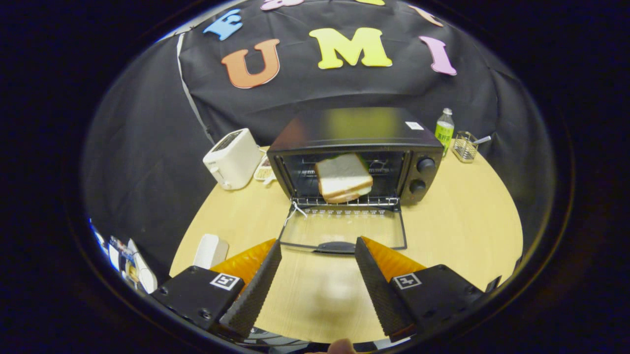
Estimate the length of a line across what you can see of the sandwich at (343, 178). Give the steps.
True span ≈ 11.1 cm
Endpoints: (318, 185), (368, 172)
Span in pixels = √((368 − 318)² + (185 − 172)²) = 52 px
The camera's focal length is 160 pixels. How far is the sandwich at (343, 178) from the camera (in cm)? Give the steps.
Distance = focal length × true span / span in pixels = 160 × 11.1 / 52 = 34.2 cm
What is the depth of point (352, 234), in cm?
32.8
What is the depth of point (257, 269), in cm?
8.9
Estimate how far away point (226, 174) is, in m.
0.474
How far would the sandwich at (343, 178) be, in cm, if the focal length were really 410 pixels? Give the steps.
Distance = focal length × true span / span in pixels = 410 × 11.1 / 52 = 87.5 cm
